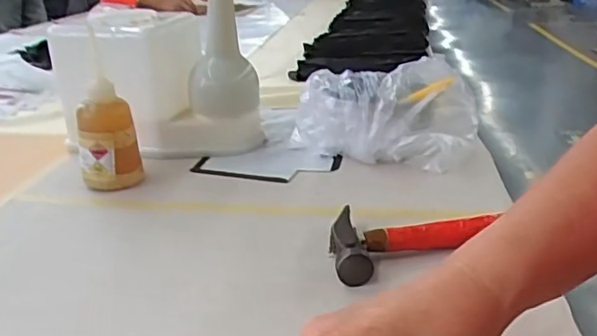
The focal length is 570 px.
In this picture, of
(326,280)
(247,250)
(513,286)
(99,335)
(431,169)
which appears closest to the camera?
(513,286)

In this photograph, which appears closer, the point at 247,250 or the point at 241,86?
the point at 247,250

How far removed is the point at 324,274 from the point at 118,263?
17.6 centimetres

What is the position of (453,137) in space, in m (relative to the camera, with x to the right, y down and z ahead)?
(0.169, -0.034, 0.620)

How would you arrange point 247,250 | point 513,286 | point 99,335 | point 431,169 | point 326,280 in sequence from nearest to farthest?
point 513,286, point 99,335, point 326,280, point 247,250, point 431,169

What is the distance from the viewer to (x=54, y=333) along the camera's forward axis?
1.318 ft

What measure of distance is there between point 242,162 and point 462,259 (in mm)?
422

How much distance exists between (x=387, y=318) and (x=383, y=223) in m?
0.295

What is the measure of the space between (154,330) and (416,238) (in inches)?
8.64

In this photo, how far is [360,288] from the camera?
1.442ft

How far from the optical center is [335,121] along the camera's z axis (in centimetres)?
65.8

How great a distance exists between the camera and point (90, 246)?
509 mm

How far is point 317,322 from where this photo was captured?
273 mm

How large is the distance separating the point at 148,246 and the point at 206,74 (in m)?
0.262

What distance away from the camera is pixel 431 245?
471 millimetres

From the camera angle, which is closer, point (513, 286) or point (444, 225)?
point (513, 286)

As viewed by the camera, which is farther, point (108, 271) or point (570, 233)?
point (108, 271)

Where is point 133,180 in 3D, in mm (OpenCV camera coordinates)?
(-184, 14, 631)

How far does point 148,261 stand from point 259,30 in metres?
1.420

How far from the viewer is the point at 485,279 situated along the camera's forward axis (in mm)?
274

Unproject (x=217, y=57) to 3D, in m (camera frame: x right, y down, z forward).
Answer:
(-0.096, -0.131, 0.671)

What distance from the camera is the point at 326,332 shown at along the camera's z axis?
0.851 feet

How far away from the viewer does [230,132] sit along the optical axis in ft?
2.316
